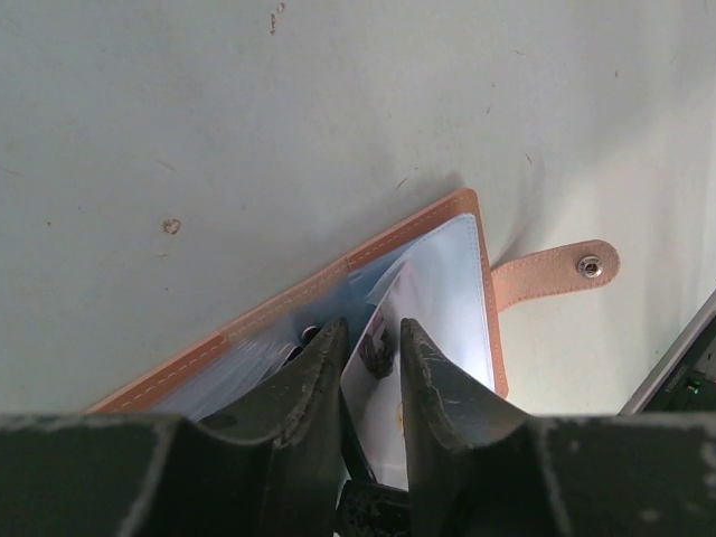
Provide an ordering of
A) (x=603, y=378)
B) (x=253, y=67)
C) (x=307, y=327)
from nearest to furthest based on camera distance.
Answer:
(x=253, y=67), (x=307, y=327), (x=603, y=378)

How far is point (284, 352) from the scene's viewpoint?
0.474ft

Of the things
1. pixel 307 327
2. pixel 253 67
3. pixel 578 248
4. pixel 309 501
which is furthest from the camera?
pixel 578 248

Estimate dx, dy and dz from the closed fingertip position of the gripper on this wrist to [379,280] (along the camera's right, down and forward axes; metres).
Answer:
(0.003, -0.015, 0.007)

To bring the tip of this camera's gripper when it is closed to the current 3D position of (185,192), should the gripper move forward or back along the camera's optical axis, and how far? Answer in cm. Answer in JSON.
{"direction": "back", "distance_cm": 3.1}

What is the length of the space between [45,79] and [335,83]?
0.069 metres

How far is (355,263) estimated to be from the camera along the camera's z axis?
0.152 metres

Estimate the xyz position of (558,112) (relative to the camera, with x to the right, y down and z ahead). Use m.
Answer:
(0.086, -0.067, 0.203)

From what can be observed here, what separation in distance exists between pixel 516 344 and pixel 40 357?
7.27 inches

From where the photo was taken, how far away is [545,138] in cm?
20.1

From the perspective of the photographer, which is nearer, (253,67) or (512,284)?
(253,67)

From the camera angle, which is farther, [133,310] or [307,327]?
[307,327]

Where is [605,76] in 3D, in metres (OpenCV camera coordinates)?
(0.115, -0.089, 0.218)

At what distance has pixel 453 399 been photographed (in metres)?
0.083

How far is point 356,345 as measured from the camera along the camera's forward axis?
0.141 metres

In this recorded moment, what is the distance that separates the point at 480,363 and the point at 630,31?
173mm

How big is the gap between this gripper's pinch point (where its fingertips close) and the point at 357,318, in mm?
7

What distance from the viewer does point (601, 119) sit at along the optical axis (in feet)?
0.737

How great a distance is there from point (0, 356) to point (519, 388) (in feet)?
0.676

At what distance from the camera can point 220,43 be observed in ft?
0.378

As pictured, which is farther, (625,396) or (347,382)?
(625,396)

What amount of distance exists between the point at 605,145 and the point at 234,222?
7.58 inches

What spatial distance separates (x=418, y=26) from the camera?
14.9 centimetres

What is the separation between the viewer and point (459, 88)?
164 millimetres

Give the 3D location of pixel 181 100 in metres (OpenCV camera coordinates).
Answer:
(-0.041, -0.039, 0.113)

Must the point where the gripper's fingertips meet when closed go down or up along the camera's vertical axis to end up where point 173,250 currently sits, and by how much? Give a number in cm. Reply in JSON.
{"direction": "up", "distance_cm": 2.3}

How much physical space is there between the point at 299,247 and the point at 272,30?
0.057 metres
